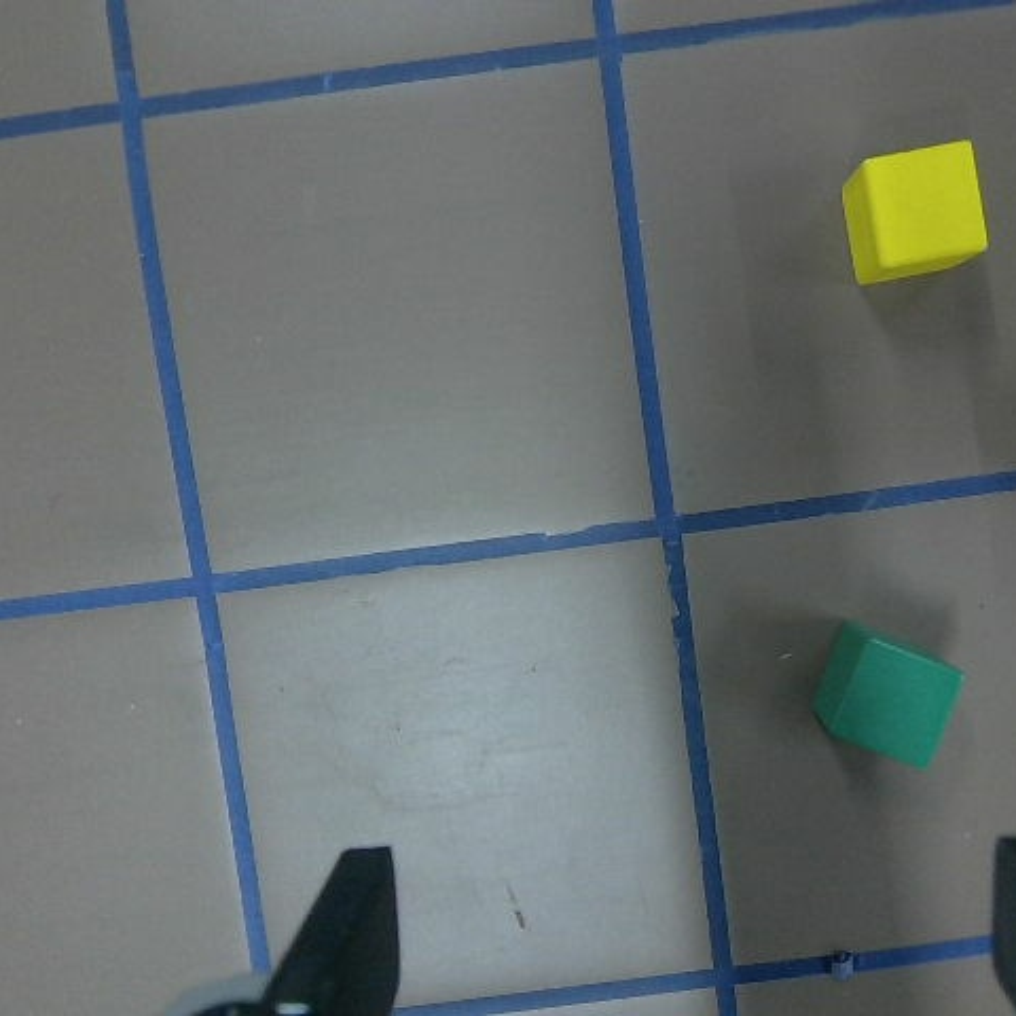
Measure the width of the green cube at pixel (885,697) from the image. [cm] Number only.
5.9
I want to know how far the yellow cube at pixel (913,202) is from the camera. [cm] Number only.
44.3
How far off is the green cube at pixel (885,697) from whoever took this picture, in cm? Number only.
45.5
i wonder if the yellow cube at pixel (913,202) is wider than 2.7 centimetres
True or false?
True.
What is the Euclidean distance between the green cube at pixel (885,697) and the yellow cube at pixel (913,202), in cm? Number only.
22.6
